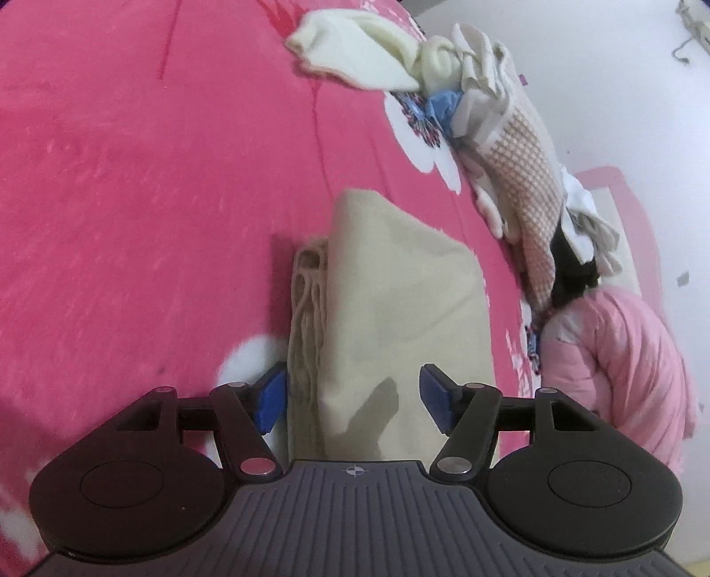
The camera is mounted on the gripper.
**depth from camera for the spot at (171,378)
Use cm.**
About 10.9 cm

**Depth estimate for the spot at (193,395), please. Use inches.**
About 4.5 in

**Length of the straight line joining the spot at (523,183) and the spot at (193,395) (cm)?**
About 50.5 cm

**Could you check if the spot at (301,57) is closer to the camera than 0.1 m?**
No

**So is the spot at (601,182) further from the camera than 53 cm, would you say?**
Yes

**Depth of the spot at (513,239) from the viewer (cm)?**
About 55.5 cm

